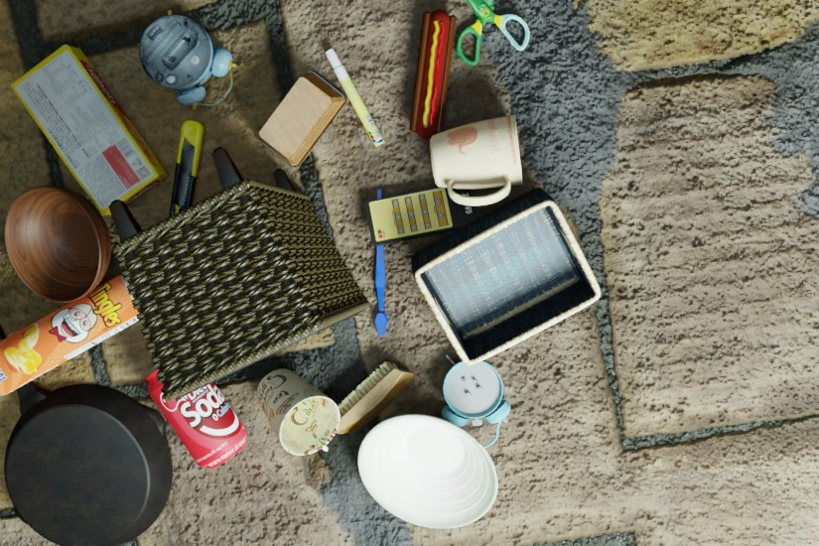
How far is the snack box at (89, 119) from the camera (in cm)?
114.8
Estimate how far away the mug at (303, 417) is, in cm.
114.4
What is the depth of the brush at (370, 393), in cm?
115.7
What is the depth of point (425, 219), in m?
1.123
